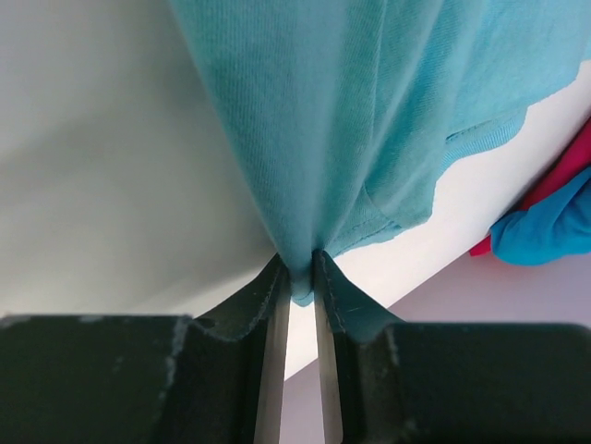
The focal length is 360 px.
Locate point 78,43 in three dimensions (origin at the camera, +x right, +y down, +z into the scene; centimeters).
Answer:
(-4.0, -3.3, 6.4)

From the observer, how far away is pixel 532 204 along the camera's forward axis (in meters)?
0.310

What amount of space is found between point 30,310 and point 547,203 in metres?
0.331

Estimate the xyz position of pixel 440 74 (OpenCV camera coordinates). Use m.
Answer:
(0.044, -0.047, 0.112)

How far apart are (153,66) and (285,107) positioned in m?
0.032

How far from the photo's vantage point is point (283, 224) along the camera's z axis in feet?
0.389

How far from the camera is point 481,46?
0.388 feet

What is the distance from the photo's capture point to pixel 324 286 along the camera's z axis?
113 millimetres

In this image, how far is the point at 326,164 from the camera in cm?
11.5

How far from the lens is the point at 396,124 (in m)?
0.122

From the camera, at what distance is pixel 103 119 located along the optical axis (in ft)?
0.248

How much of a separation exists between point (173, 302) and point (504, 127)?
154 mm

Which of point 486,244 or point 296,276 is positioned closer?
point 296,276

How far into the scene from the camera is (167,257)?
0.114 m

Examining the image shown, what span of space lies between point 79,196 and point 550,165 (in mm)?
333

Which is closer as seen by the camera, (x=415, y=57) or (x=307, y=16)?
(x=307, y=16)

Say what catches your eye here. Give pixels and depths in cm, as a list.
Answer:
- bright blue t-shirt [545, 231]: 28.3 cm
- teal t-shirt [351, 111]: 10.6 cm

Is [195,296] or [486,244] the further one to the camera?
[486,244]
